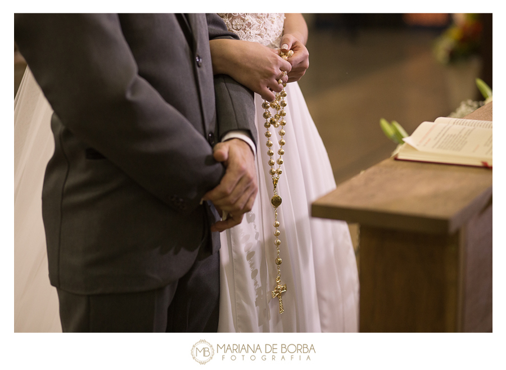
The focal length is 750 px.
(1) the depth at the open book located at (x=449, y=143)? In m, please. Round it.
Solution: 1.6 m
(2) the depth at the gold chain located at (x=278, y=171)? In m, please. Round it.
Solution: 1.9 m
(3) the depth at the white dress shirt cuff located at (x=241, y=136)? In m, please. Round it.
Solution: 1.7 m
